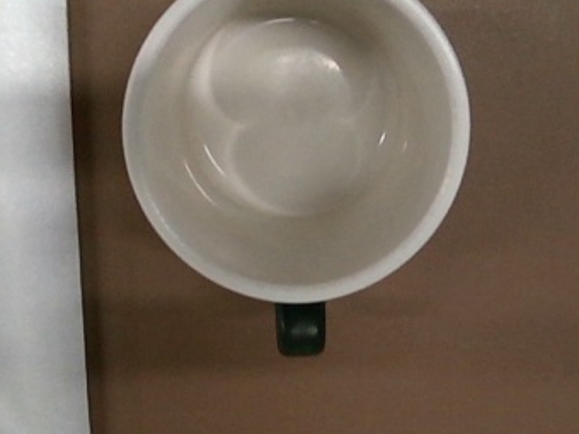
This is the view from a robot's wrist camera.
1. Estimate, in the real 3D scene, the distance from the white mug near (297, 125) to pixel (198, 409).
~13.6 centimetres.
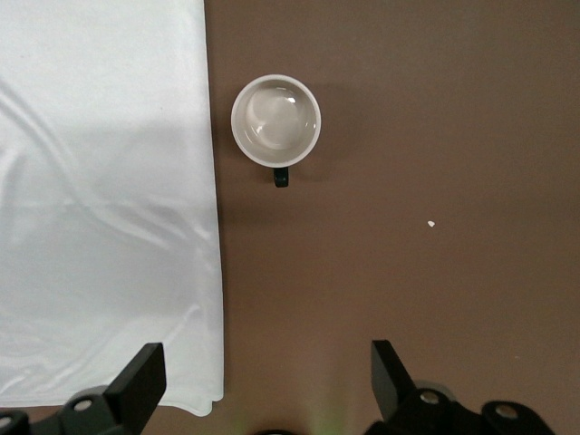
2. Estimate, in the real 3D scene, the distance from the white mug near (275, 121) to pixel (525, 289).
~45.2 centimetres.
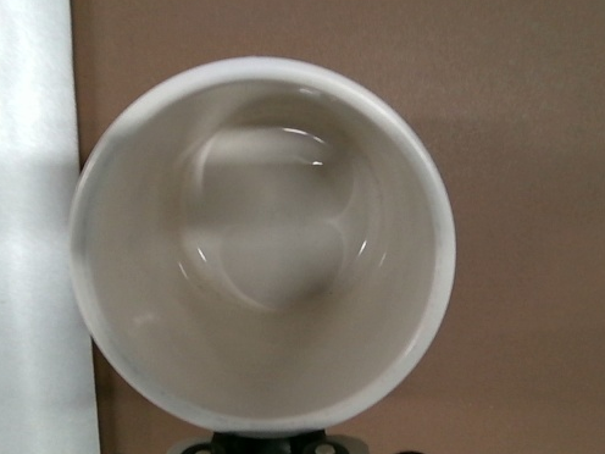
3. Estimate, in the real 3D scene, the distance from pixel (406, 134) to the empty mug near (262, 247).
~8.8 centimetres.
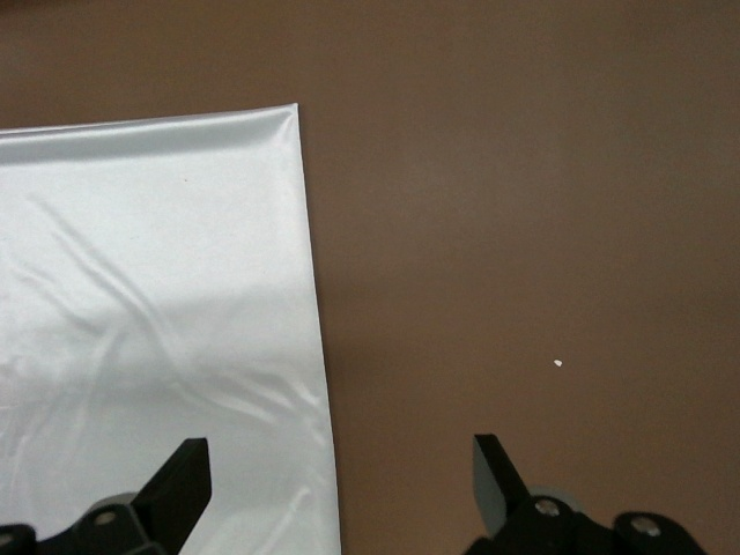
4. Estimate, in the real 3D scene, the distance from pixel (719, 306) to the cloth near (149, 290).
~73.2 centimetres.
